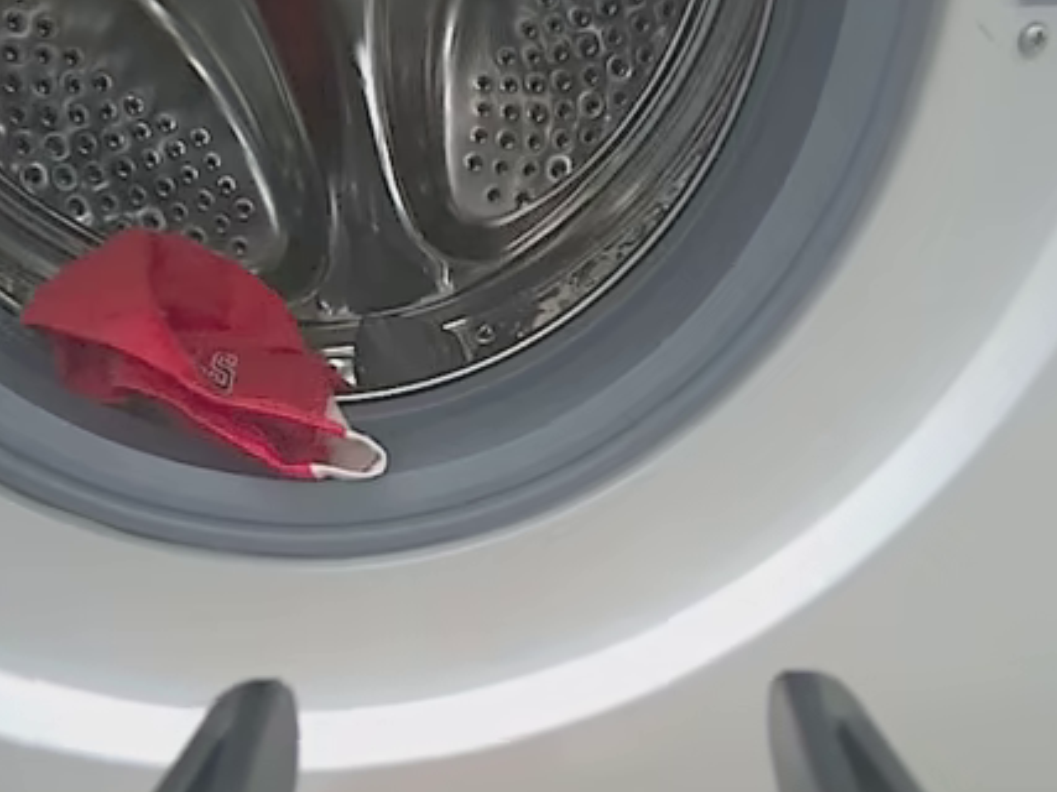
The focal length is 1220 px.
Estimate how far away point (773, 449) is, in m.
0.371
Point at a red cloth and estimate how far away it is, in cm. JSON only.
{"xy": [120, 327], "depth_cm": 33.9}
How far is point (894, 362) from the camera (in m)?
0.360
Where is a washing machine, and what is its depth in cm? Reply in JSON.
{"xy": [758, 228], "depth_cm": 33.0}
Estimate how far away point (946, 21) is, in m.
0.306
